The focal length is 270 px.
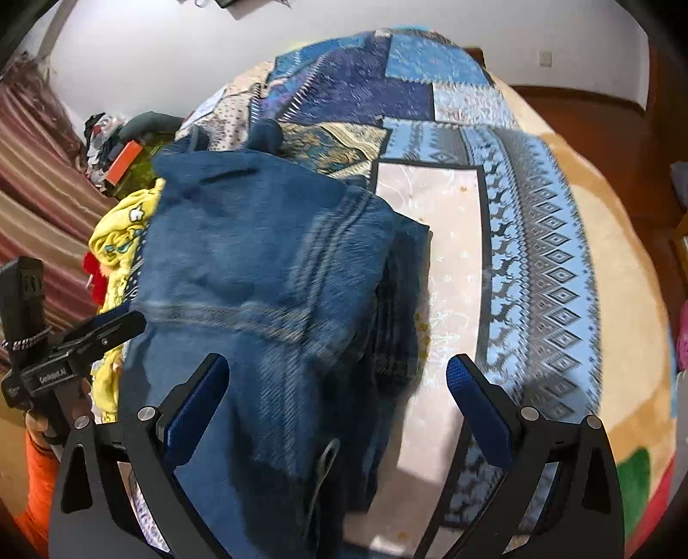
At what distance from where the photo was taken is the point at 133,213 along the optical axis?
0.468m

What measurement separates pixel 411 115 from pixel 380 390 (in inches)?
13.04

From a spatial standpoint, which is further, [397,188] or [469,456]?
[397,188]

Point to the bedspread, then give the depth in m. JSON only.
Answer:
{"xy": [538, 241], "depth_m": 0.142}

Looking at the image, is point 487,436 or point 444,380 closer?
point 487,436

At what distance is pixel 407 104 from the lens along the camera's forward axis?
12.13 inches

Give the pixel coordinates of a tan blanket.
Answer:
[624, 301]

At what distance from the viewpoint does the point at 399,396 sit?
0.150 m

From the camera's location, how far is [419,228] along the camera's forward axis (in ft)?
0.587

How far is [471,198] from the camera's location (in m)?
0.183

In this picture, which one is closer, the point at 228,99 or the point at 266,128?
the point at 266,128

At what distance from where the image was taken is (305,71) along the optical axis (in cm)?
36.4

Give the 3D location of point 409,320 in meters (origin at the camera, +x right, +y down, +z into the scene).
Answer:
(0.045, 0.022, 0.157)

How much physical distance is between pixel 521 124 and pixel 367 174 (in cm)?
26.1

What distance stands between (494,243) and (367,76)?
0.374 m

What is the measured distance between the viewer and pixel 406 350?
15.2cm

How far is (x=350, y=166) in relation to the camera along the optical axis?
23.0cm

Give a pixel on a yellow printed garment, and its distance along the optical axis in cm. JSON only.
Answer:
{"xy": [121, 241], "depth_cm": 44.2}

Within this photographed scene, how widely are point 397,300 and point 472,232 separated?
8.1cm

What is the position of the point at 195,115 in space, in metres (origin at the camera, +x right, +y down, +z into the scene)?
(-0.366, -0.435, 0.511)
